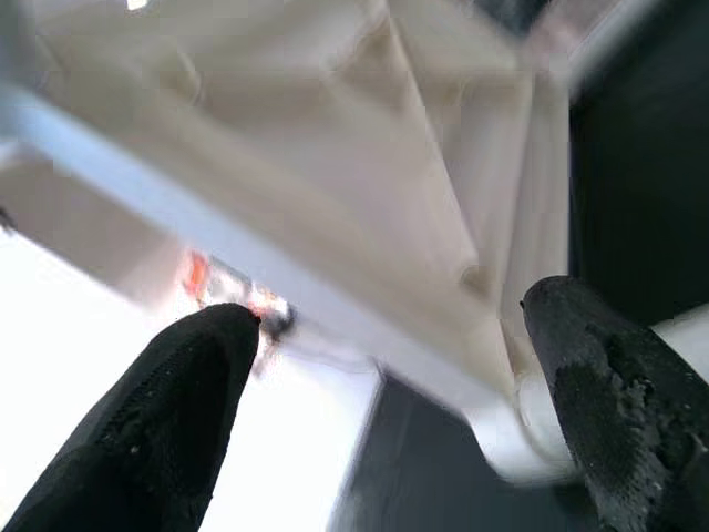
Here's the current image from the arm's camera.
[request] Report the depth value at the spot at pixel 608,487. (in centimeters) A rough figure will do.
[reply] roughly 7 centimeters
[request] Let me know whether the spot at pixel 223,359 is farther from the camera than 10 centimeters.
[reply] no
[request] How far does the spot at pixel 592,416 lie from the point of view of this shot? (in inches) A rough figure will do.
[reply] roughly 3 inches
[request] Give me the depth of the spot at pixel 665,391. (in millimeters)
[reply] roughly 61 millimeters
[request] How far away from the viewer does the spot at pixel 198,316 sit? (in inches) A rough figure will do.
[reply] roughly 3 inches
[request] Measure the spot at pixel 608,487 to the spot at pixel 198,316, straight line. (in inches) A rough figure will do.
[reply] roughly 3 inches
